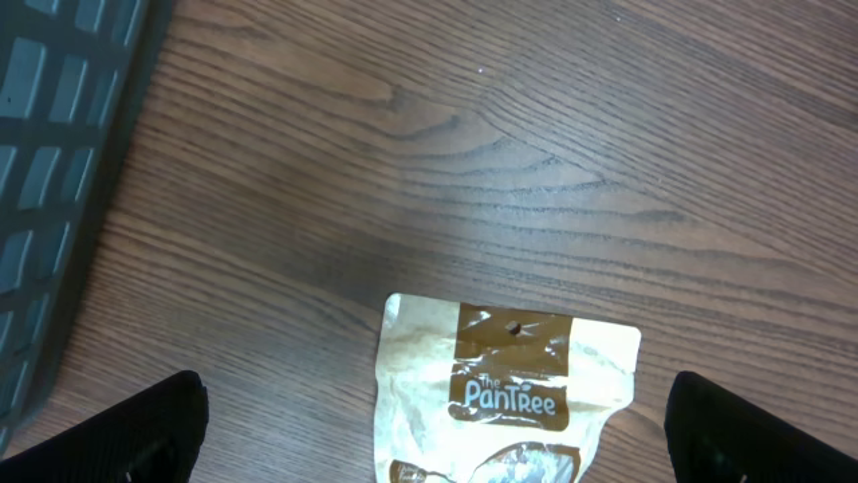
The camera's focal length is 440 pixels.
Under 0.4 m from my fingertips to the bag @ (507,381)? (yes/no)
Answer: Yes.
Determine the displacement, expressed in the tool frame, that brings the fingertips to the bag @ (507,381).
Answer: Right: 0.049 m, down: 0.124 m and forward: 0.134 m.
